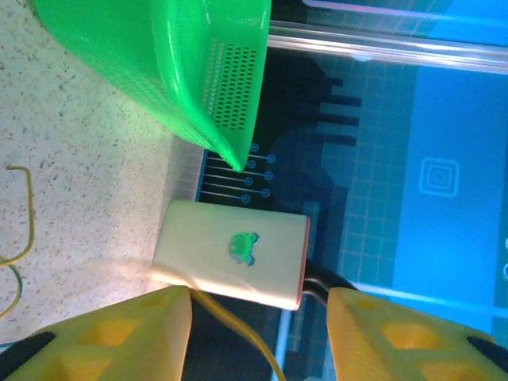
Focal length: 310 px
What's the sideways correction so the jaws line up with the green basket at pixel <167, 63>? 0.042 m to the left, approximately.
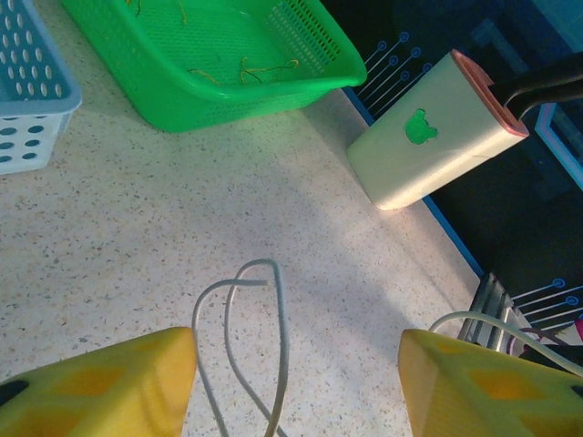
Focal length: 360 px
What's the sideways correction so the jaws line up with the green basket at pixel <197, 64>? 0.126 m to the left, approximately.
